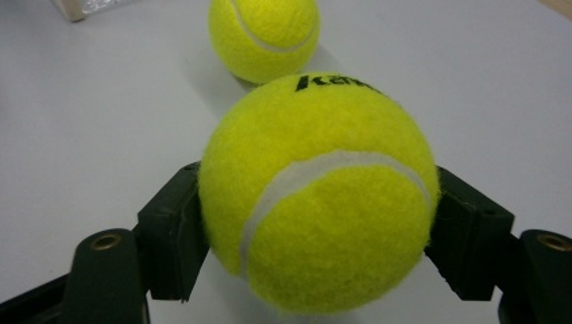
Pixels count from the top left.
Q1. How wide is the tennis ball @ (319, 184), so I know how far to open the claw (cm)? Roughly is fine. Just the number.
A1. 6

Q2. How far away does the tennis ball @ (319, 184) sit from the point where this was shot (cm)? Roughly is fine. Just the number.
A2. 6

